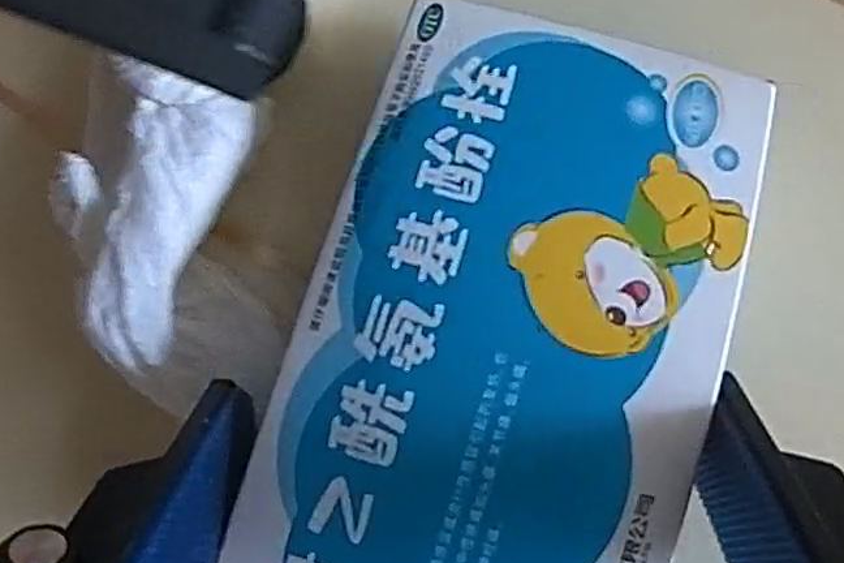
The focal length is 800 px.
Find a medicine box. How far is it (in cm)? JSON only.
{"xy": [479, 387], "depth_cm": 10.3}
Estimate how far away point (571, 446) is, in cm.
10.0
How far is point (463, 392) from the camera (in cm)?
10.3
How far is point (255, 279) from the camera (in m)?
0.143
